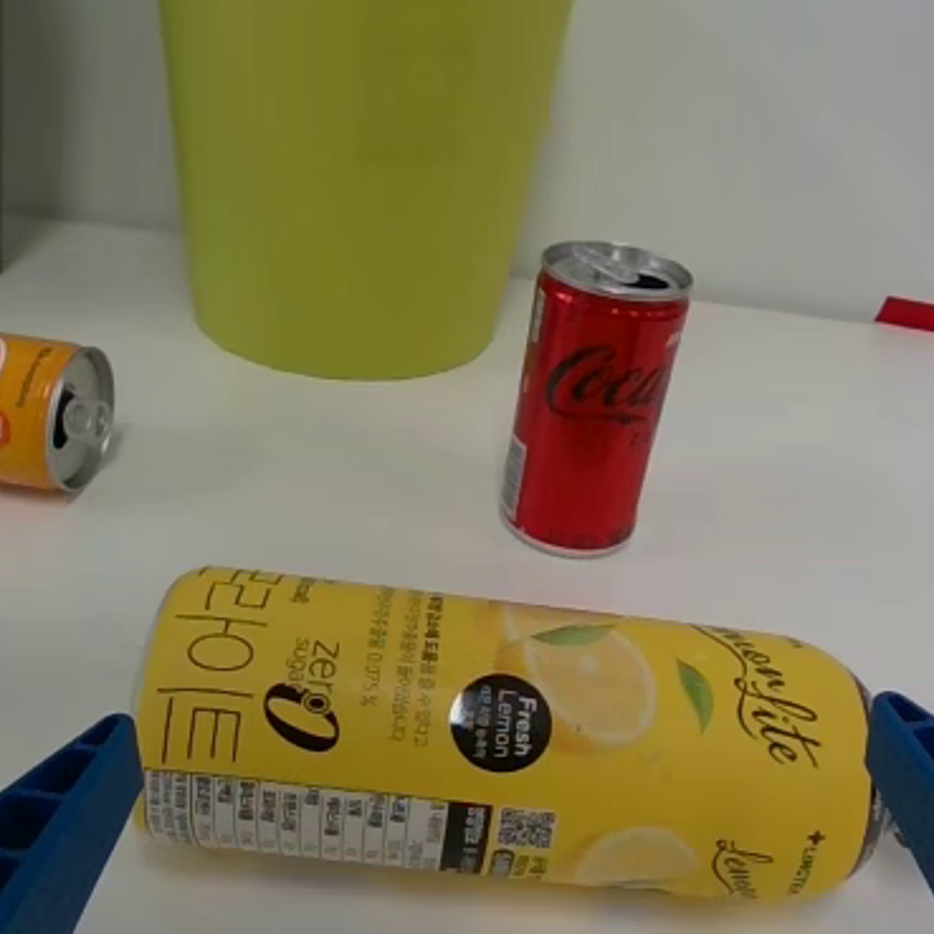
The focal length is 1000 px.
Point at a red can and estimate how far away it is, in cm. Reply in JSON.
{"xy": [603, 345], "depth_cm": 32.0}
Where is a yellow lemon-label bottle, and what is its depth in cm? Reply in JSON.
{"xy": [241, 709], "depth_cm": 20.6}
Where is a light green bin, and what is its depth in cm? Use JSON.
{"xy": [363, 64], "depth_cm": 38.4}
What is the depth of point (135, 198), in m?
0.60
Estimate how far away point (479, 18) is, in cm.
38.6
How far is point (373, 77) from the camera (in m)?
0.39
